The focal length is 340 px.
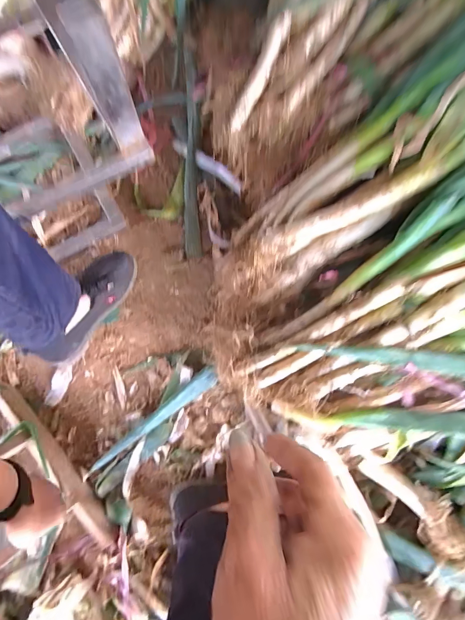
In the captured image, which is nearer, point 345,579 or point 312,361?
point 345,579

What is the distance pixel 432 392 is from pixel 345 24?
1.815 feet

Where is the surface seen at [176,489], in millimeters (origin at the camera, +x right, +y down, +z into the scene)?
(-95, 302, 572)

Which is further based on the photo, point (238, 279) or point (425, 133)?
point (238, 279)

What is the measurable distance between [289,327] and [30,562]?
562mm

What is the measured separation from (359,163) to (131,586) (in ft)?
2.33

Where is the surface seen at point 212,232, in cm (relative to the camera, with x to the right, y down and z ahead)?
(-3.8, -14.7, 64.2)

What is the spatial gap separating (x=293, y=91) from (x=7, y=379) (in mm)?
673

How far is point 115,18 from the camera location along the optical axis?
59.5 centimetres

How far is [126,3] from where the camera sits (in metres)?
0.57

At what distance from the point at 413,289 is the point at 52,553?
0.71 m

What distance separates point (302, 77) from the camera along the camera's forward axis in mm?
487

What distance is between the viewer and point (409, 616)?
47.7 cm

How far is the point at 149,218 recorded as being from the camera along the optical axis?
2.190ft

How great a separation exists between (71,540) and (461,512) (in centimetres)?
63.0

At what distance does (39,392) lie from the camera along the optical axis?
606mm

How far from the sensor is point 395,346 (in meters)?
0.48

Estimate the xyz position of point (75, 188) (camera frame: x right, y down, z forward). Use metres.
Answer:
(-0.221, -0.171, 0.479)

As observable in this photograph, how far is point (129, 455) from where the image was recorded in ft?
1.94

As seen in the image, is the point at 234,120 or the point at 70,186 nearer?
the point at 70,186

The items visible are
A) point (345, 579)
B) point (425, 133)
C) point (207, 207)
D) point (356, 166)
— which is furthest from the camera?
point (207, 207)

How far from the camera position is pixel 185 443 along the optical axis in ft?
1.94

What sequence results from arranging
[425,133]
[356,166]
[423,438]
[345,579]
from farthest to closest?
[423,438] > [356,166] > [425,133] > [345,579]
